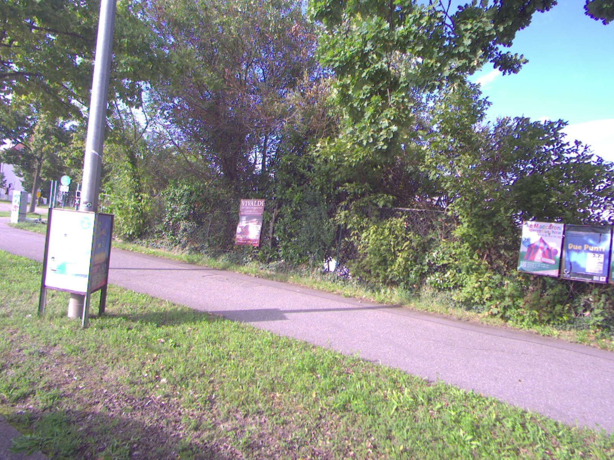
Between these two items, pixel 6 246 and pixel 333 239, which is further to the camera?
pixel 6 246

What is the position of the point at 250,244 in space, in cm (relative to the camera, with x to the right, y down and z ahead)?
(-147, 37, 988)

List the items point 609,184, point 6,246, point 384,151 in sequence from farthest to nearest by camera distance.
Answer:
1. point 6,246
2. point 609,184
3. point 384,151

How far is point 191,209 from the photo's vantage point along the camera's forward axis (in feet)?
37.2

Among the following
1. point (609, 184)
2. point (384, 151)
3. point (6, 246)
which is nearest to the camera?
point (384, 151)

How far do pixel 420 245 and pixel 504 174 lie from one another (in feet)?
7.28

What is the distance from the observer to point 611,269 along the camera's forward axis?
18.8 ft

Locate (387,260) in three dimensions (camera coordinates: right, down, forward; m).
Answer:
(1.62, 0.60, 7.64)

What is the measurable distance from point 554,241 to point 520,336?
172 centimetres

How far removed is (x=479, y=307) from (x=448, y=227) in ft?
6.80

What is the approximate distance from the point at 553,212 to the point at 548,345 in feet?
8.89

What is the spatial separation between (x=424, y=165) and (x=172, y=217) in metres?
8.00

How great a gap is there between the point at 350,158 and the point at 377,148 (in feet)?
14.5

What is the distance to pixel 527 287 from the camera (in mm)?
6540

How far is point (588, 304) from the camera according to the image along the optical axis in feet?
19.7

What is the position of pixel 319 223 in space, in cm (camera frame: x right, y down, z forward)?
(29, -14, 875)

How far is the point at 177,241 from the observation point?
11431 millimetres

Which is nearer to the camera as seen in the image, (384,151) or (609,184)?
(384,151)

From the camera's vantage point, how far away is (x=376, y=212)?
7981mm

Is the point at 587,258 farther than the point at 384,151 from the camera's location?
Yes

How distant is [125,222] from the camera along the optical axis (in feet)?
39.0

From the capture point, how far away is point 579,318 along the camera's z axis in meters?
5.91

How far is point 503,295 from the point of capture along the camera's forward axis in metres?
6.40
